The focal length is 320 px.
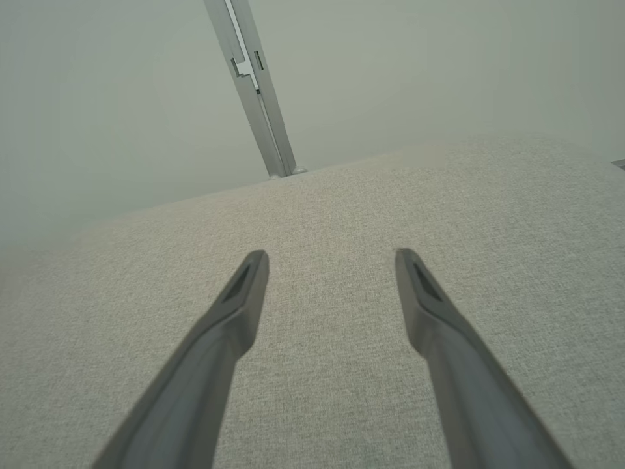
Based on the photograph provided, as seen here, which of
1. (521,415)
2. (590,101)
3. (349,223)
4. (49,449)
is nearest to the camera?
(521,415)

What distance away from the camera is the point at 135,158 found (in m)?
0.69

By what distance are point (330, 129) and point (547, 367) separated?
1.945 feet

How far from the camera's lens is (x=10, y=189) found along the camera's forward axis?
69.9cm

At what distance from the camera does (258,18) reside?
55.5cm

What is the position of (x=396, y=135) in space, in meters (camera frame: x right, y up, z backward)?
(0.185, 0.217, -0.696)

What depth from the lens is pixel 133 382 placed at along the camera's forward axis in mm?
229

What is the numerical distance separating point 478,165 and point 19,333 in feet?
1.65

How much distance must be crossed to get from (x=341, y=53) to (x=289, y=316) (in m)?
0.54

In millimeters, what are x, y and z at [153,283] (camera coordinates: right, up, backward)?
(-150, -46, -307)

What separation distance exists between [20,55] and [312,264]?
68.2 cm

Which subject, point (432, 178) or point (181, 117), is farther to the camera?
point (181, 117)

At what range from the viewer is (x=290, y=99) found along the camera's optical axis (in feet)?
2.10

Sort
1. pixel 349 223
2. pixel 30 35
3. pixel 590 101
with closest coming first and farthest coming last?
pixel 349 223 → pixel 30 35 → pixel 590 101

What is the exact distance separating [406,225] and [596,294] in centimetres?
14.5

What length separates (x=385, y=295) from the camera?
0.785 feet

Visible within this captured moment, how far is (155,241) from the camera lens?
0.37 metres

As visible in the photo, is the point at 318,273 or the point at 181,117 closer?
the point at 318,273

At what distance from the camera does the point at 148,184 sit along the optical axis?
0.72 metres

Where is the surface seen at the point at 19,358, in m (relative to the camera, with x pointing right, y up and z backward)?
(-0.255, -0.108, -0.274)

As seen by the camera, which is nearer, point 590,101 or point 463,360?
point 463,360

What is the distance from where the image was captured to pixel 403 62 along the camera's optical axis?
61.2 cm

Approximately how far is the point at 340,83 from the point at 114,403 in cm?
61.3
